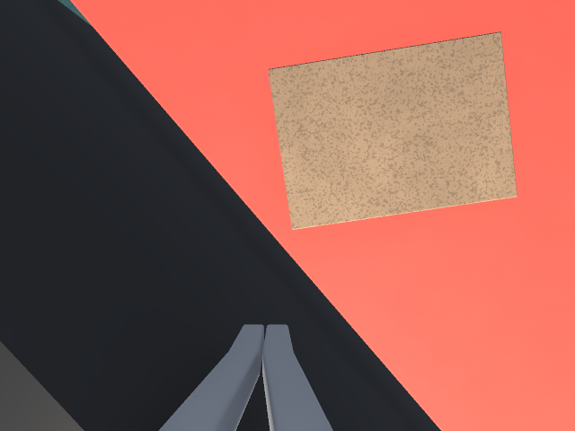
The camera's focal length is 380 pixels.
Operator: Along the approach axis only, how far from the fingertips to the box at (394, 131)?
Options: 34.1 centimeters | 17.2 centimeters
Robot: 17.2 centimeters
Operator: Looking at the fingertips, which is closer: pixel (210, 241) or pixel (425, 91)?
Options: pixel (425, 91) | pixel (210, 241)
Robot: pixel (210, 241)
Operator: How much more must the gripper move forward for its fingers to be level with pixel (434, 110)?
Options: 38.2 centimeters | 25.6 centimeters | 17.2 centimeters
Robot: 17.2 centimeters
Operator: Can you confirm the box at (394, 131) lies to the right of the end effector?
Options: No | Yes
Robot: Yes
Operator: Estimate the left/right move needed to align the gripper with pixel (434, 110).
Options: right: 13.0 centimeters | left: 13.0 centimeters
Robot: right: 13.0 centimeters
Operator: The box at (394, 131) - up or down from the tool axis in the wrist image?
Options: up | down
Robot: up
